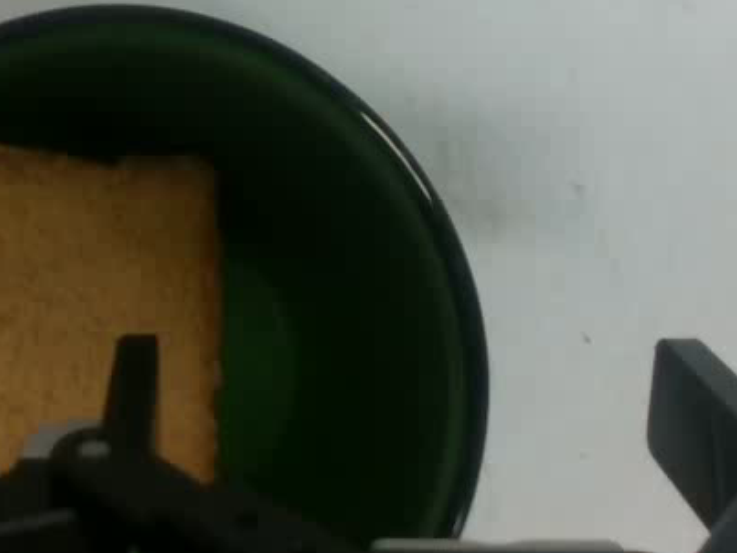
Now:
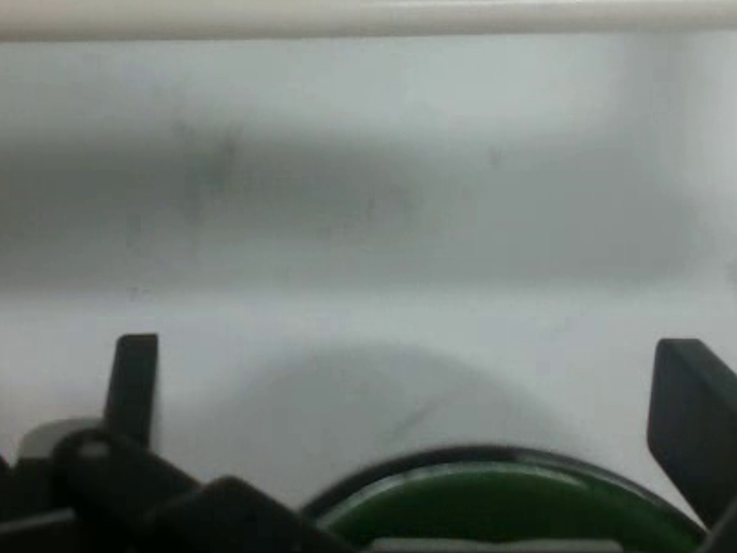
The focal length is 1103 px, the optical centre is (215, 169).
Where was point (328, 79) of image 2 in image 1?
out of view
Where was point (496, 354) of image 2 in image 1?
out of view
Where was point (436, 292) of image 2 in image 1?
out of view
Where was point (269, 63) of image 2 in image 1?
out of view
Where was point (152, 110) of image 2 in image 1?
out of view
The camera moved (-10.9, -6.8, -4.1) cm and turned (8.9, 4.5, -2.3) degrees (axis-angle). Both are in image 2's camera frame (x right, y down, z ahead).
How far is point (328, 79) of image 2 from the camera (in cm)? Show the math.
Same point in image 1: out of view, so can't triangulate
Estimated depth ≈ 36.3 cm
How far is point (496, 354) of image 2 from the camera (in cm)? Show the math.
Same point in image 1: out of view, so can't triangulate
Estimated depth ≈ 33.9 cm
